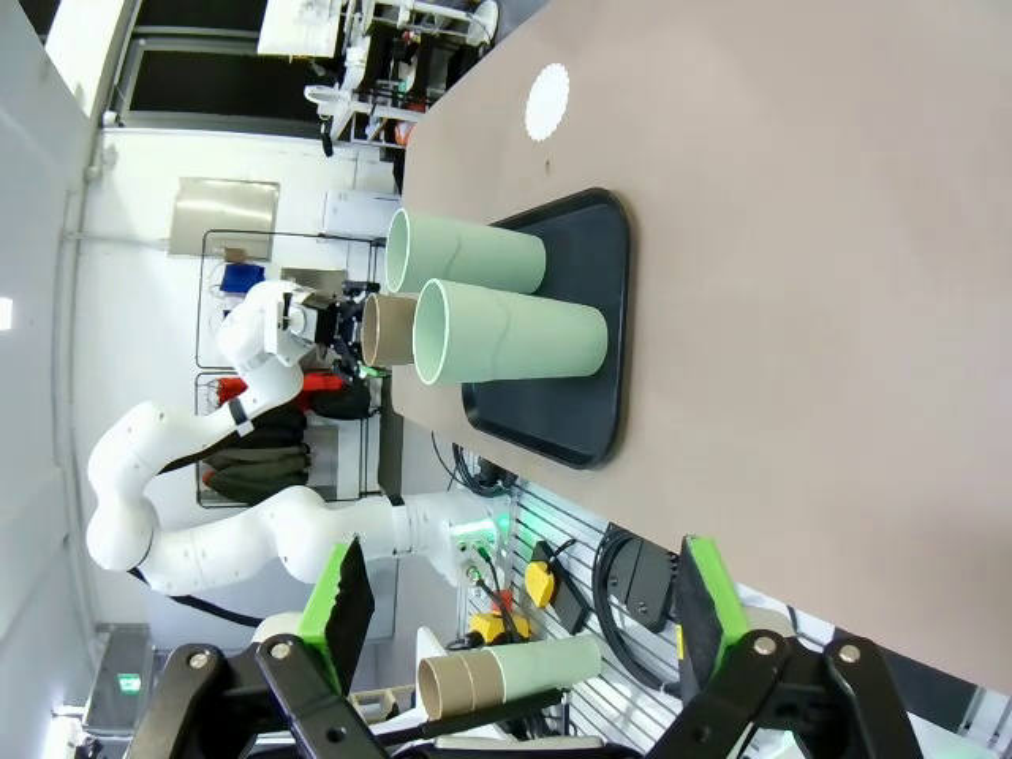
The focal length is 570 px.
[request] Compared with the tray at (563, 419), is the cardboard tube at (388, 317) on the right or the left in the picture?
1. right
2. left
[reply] 2
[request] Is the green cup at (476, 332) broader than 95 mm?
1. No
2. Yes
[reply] 1
